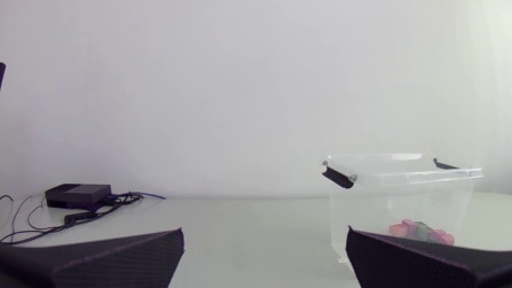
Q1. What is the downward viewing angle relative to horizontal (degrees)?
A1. 6

